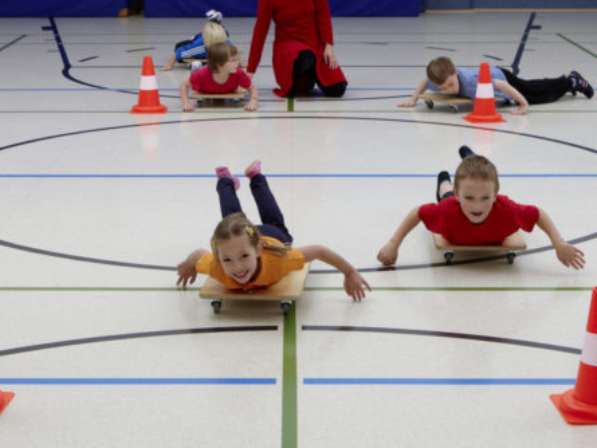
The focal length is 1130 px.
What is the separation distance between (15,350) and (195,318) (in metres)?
0.60

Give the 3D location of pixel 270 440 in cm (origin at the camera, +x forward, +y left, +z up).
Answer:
(291, 7, -56)

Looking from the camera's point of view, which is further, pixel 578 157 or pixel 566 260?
pixel 578 157

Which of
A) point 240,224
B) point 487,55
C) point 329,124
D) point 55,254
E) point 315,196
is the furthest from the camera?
point 487,55

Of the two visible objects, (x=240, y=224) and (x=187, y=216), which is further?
(x=187, y=216)

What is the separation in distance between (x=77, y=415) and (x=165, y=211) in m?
2.04

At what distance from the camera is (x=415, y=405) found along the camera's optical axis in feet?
10.2

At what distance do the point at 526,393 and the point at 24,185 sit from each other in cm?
313

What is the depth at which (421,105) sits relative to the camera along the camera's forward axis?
7780 mm

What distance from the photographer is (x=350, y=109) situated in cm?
766

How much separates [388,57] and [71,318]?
271 inches

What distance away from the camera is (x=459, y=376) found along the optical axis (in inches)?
129

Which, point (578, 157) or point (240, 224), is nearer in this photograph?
point (240, 224)

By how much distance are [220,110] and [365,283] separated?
3983 mm

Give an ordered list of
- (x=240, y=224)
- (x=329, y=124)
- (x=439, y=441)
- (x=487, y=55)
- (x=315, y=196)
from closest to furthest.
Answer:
(x=439, y=441) < (x=240, y=224) < (x=315, y=196) < (x=329, y=124) < (x=487, y=55)

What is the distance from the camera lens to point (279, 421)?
3.01m

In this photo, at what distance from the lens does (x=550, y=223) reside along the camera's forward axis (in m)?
4.09

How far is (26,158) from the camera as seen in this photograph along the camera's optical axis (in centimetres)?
612

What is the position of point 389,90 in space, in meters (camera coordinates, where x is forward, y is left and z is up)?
(8.38, -0.68, 0.99)

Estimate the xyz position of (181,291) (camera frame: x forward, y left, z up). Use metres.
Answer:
(3.99, 0.41, -0.24)

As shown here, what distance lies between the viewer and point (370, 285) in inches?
160

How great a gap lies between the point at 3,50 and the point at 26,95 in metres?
2.73

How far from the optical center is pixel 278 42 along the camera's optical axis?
8.17m
